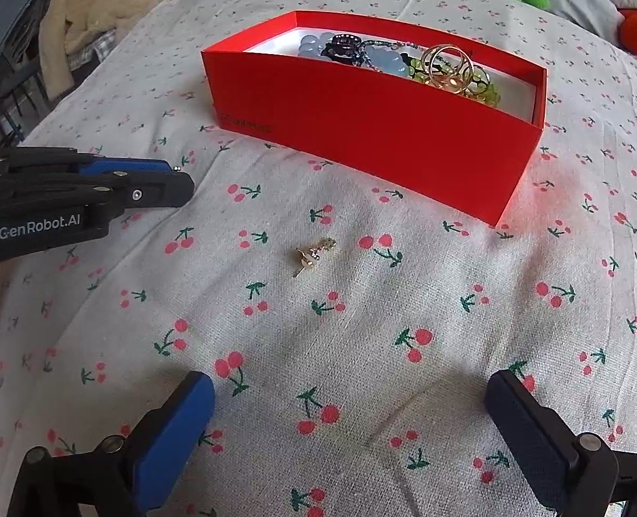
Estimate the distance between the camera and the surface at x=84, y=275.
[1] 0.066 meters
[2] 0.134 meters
[2] 0.134 meters

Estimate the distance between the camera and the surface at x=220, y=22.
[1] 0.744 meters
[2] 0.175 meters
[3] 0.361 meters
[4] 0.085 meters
[3] 0.361 meters

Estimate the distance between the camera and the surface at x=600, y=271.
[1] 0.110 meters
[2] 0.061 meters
[1] 0.110 meters

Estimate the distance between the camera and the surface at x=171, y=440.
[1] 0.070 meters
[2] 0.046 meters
[1] 0.070 meters

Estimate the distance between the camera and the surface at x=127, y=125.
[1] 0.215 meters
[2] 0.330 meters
[1] 0.215 meters

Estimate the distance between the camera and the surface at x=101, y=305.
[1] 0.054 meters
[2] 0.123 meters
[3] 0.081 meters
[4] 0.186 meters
[2] 0.123 meters

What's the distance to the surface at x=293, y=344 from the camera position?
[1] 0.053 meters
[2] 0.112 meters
[2] 0.112 meters

